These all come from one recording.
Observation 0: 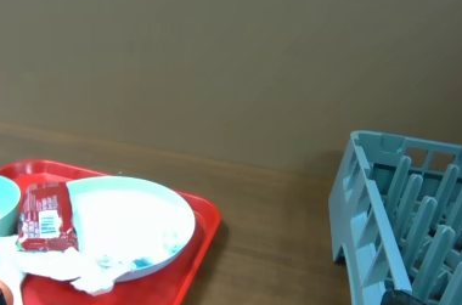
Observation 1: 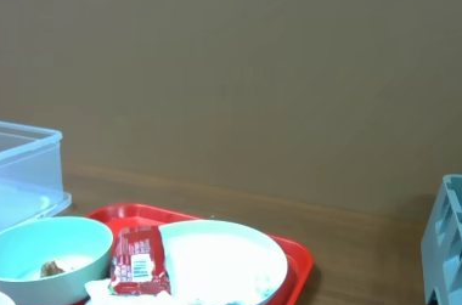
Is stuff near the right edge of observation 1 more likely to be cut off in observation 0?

No

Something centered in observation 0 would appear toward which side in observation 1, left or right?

Right

